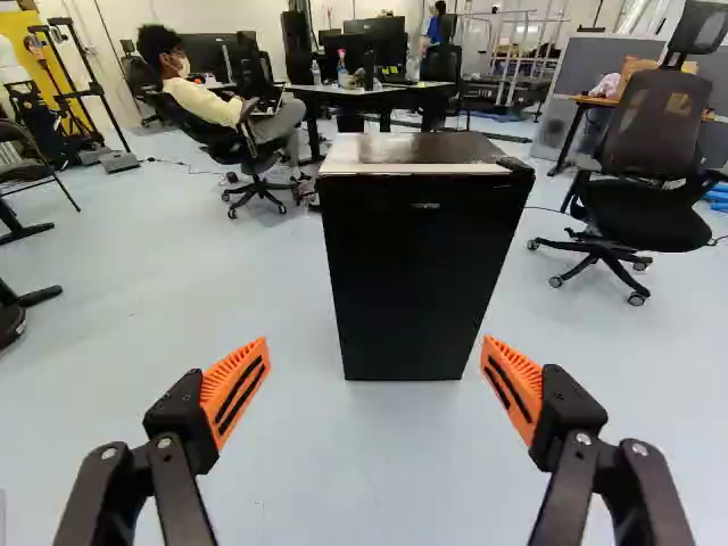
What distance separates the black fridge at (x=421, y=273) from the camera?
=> Approx. 0.734 metres.
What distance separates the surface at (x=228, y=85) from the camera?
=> Approx. 2.706 metres.
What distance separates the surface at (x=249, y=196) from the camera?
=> Approx. 2.277 metres.
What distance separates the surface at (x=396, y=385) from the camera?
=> Approx. 1.057 metres.
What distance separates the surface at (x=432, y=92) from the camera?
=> Approx. 2.256 metres.
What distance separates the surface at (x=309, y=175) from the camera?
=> Approx. 2.948 metres.
